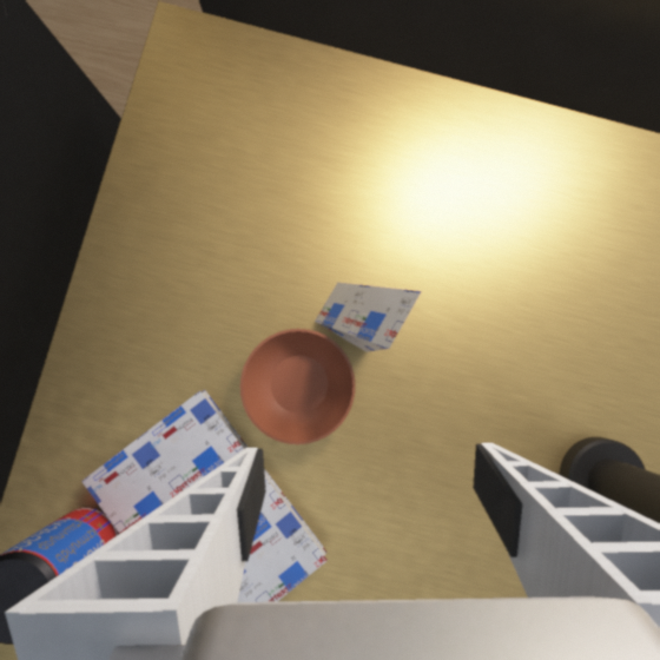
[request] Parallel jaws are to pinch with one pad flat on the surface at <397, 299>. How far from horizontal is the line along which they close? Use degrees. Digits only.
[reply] 26
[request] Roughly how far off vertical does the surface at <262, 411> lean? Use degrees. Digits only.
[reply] 37
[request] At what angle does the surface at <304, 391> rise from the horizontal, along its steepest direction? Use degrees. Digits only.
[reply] 0
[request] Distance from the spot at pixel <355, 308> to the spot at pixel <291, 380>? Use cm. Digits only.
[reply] 11.8
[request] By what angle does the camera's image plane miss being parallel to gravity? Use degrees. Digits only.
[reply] 85
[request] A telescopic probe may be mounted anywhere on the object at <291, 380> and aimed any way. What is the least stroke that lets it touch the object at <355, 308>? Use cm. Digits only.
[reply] 0.9
